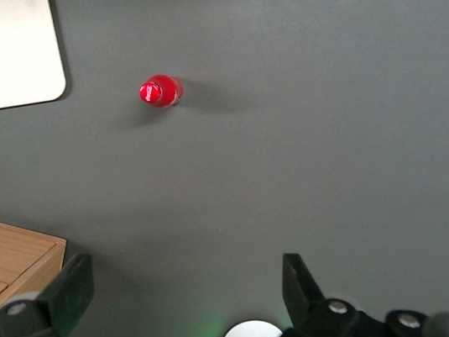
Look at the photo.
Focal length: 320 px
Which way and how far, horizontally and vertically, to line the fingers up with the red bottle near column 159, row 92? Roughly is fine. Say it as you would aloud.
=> Left five centimetres, up nine centimetres
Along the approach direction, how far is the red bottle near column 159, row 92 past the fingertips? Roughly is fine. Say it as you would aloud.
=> Thirty centimetres
